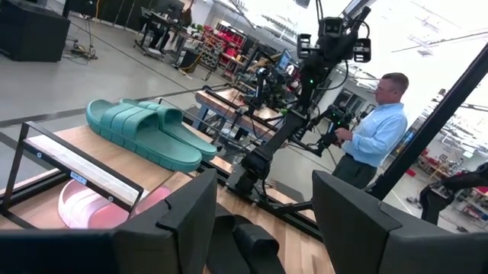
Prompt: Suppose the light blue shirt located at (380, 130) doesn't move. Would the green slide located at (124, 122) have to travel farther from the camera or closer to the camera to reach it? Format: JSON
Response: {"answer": "farther"}

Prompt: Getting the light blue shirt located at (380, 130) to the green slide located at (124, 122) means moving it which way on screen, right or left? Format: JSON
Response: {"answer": "left"}

